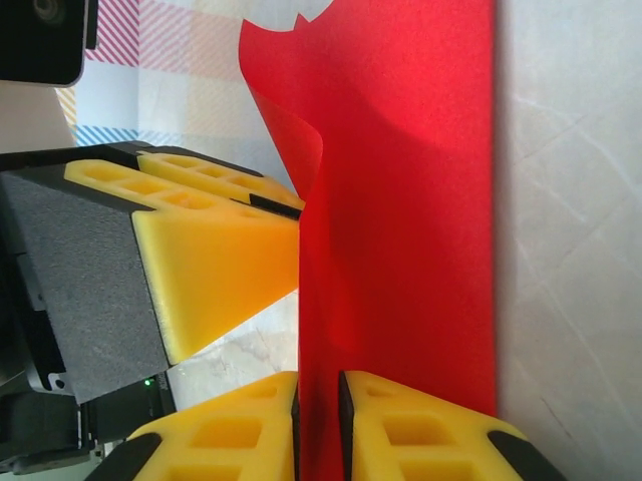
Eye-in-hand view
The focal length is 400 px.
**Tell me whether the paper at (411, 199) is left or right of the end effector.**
right

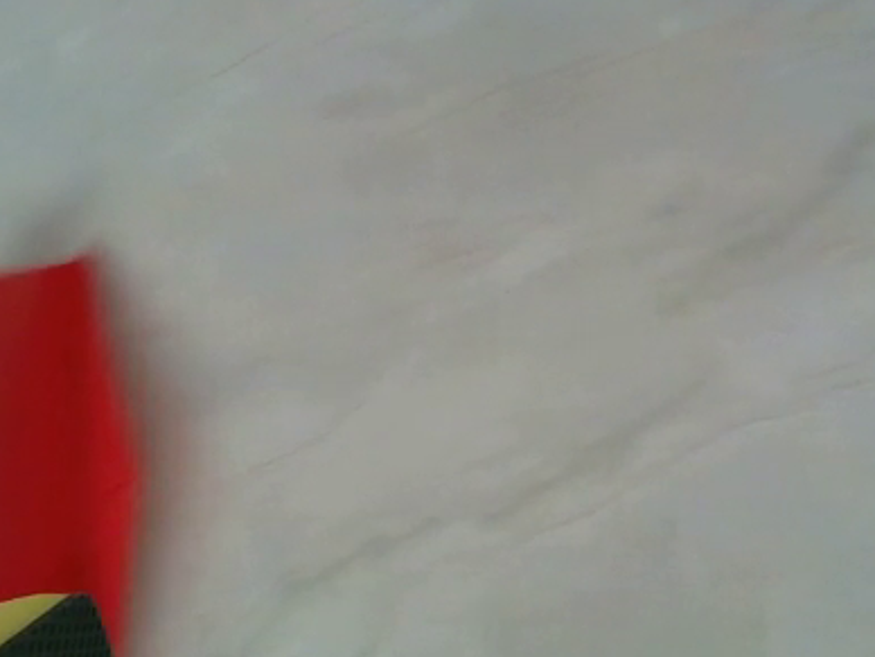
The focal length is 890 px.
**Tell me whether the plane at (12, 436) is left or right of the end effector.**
left

